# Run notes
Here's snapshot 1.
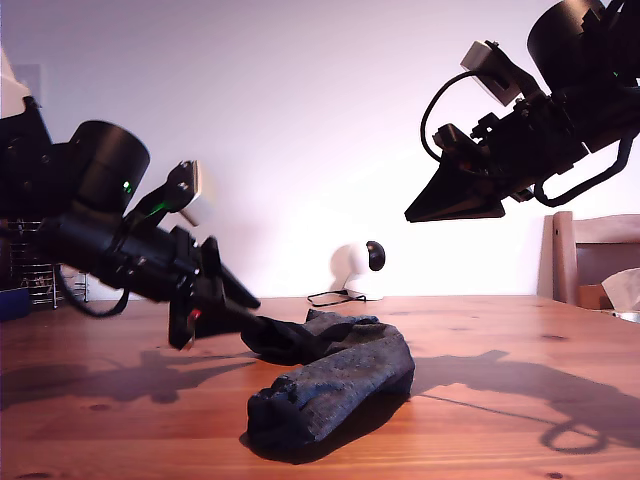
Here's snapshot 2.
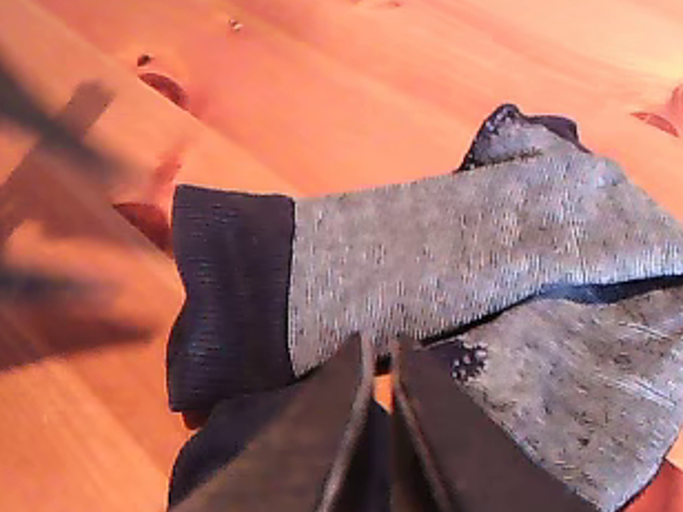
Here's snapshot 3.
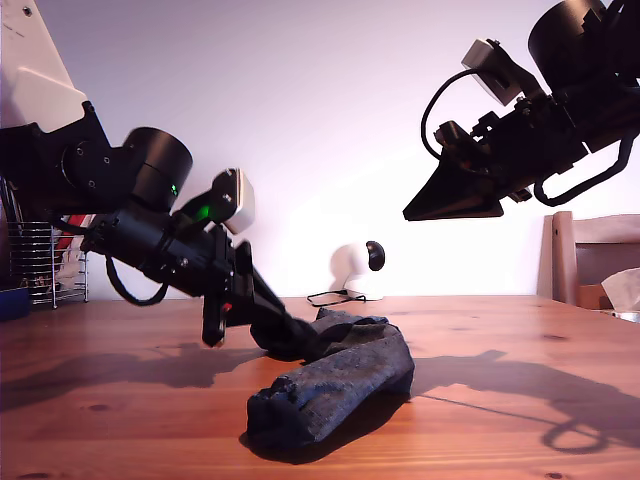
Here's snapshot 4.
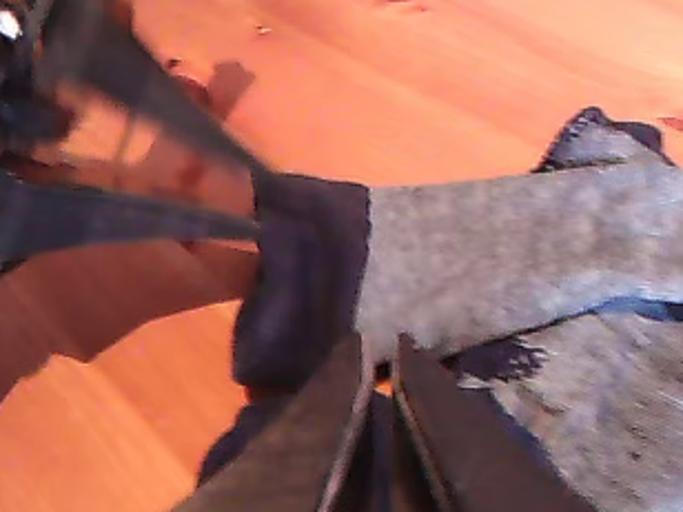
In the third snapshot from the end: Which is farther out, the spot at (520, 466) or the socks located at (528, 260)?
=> the socks located at (528, 260)
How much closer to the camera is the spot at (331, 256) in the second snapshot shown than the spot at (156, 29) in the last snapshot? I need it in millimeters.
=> 143 millimeters
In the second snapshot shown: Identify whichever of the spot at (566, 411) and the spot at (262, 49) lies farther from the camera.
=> the spot at (262, 49)
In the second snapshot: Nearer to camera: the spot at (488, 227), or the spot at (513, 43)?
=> the spot at (488, 227)
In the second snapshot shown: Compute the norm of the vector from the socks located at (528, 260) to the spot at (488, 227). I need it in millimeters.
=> 17 millimeters
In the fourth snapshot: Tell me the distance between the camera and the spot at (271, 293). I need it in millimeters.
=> 304 millimeters
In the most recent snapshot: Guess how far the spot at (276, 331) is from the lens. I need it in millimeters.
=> 303 millimeters
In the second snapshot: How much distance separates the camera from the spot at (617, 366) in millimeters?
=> 266 millimeters
